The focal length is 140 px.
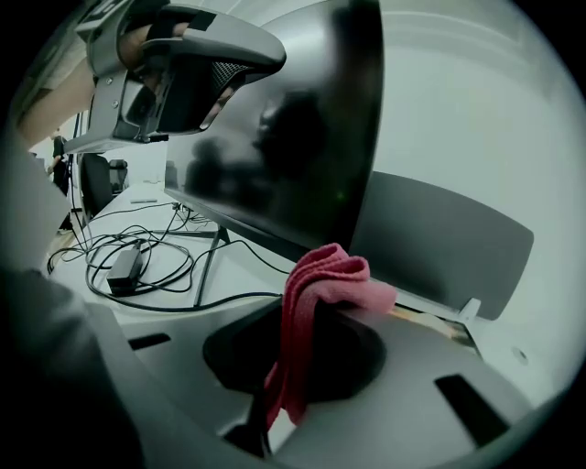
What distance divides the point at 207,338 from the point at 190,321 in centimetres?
1.4

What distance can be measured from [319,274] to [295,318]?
0.112ft

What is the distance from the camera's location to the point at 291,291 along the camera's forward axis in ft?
0.304

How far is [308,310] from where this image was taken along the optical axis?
82 millimetres

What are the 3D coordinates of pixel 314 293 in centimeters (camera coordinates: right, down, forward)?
(1.2, 4.0, 8.5)

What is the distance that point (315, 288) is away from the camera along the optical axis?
87mm

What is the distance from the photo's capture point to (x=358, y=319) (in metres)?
0.064

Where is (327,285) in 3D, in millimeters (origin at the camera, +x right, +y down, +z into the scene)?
(21, 36, 87)

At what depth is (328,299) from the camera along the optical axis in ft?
0.271

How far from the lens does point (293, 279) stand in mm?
96

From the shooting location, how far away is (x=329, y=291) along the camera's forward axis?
3.29 inches

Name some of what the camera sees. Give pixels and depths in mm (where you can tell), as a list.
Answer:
- dark grey panel [439,238]
- cloth [315,293]: 85 mm

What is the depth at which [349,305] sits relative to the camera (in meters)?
0.084
